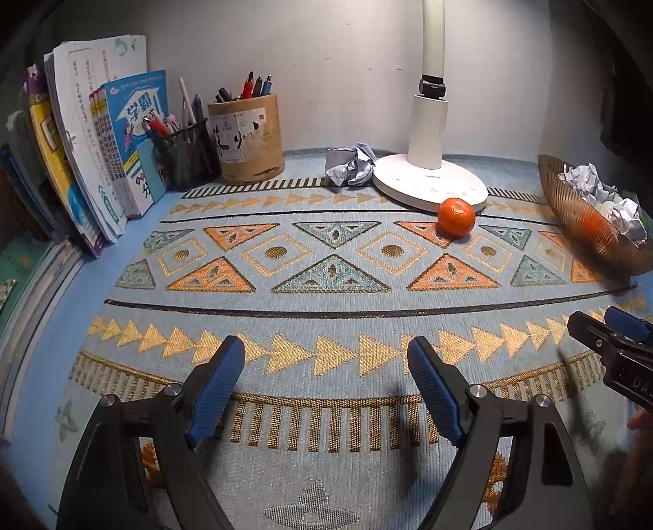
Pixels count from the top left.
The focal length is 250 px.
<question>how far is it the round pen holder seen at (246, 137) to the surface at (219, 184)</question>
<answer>About 3.6 inches apart.</answer>
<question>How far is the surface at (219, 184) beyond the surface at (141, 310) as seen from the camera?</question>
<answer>The surface at (219, 184) is farther by 6.4 inches.</answer>
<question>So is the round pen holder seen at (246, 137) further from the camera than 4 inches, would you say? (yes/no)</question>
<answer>yes</answer>
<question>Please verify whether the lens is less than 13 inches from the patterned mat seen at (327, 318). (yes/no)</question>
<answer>yes</answer>
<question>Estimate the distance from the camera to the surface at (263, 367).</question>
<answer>5.6 inches from the camera.</answer>
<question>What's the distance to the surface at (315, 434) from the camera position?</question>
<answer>4.4 inches from the camera.</answer>
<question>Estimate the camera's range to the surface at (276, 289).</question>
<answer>The camera is 7.4 inches from the surface at (276, 289).</answer>
